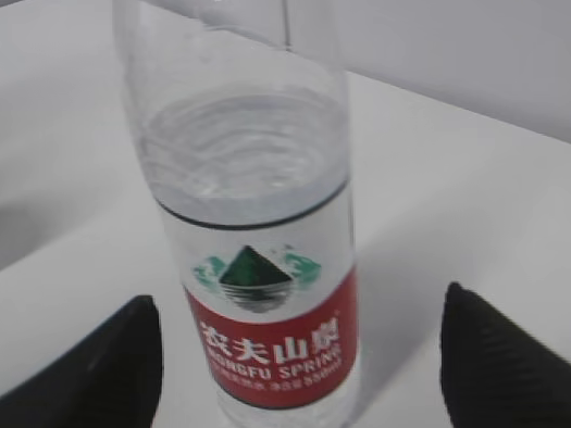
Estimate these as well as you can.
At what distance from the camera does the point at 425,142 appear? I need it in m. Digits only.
0.406
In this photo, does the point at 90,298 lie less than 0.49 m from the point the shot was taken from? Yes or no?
yes
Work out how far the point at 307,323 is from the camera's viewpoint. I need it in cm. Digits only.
17.4
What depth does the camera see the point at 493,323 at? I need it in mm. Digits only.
99
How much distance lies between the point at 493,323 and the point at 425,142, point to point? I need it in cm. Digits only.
32.4
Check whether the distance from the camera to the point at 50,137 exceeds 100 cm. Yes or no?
no
